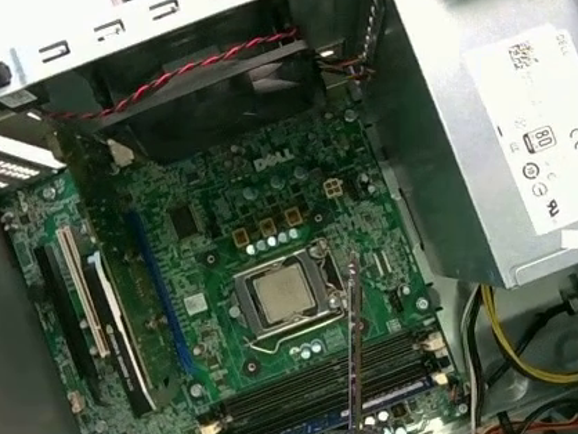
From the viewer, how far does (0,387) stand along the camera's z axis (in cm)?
30.7

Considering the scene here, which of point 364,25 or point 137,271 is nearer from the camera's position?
point 364,25

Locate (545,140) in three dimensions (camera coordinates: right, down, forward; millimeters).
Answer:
(102, -31, 213)

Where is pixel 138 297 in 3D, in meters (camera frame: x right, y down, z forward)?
(-0.085, 0.046, 0.315)

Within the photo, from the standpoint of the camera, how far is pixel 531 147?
213 millimetres

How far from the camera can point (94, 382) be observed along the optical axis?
0.356 meters

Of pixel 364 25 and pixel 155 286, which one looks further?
pixel 155 286

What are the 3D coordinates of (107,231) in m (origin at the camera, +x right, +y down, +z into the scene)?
(-0.100, 0.008, 0.308)

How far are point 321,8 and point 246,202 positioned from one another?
147 millimetres

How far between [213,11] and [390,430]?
263 millimetres

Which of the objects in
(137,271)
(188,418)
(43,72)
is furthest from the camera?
(188,418)

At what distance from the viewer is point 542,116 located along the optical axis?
214mm

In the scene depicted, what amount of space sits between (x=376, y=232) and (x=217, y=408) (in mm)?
150

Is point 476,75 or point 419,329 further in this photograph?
point 419,329

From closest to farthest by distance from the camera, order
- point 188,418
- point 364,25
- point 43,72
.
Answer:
point 43,72, point 364,25, point 188,418

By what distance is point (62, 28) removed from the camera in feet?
0.695

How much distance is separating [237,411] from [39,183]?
7.79 inches

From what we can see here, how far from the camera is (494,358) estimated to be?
1.155 feet

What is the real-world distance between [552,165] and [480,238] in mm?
40

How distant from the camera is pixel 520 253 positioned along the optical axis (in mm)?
211

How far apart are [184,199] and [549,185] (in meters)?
0.229

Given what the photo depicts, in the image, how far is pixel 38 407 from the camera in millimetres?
331

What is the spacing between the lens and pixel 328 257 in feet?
1.157
